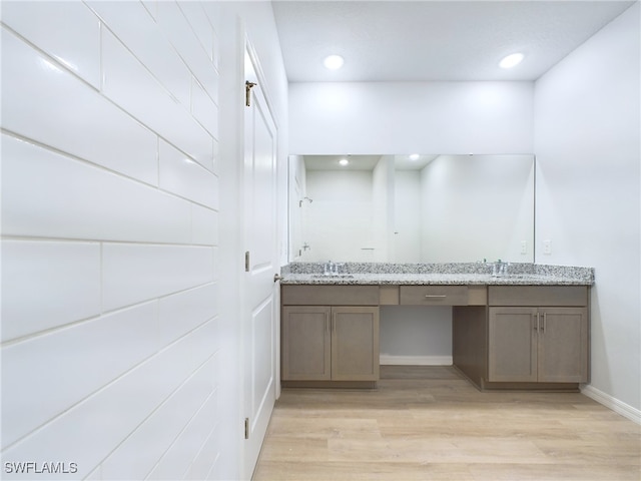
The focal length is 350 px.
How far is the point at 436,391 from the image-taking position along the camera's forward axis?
104 inches

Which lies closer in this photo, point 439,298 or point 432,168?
point 439,298

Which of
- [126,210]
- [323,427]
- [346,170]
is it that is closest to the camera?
[126,210]

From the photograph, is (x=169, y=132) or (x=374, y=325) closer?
(x=169, y=132)

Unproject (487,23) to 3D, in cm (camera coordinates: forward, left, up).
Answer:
(236, -111, 145)

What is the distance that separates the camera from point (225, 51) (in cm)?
120

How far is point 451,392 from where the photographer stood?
8.61ft

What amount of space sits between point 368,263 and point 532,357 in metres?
1.42

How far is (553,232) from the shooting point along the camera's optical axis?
2.88m

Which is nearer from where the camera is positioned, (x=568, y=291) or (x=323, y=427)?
(x=323, y=427)

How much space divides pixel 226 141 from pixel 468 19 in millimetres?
2046

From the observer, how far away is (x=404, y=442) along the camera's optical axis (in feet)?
6.30

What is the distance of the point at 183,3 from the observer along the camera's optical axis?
83 centimetres

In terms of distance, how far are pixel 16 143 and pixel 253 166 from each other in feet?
4.04

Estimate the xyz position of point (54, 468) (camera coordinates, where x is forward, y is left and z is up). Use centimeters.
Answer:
(42, 31, -27)

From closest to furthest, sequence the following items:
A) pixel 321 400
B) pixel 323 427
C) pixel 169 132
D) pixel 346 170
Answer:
pixel 169 132 → pixel 323 427 → pixel 321 400 → pixel 346 170

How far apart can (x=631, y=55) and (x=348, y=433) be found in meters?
2.87

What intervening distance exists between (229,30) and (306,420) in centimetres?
207

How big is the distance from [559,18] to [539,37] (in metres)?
0.20

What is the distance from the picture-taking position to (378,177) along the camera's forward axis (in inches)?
125

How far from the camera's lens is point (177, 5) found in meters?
0.79

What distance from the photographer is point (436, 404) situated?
241 cm

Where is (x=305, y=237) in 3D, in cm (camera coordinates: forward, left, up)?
(314, 13, 2)
